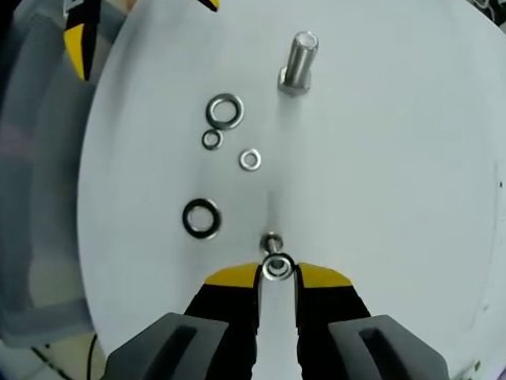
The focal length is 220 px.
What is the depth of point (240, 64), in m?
0.205
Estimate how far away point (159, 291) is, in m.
0.174
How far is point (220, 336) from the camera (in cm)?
4.8
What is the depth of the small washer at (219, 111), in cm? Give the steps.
True span ≈ 3.4 cm
Edge pixels: (206, 111), (243, 111)
Span in pixels = 243 - 206 = 37 px
Depth = focal length · true span / span in pixels = 220 · 3.4 / 37 = 20.2 cm
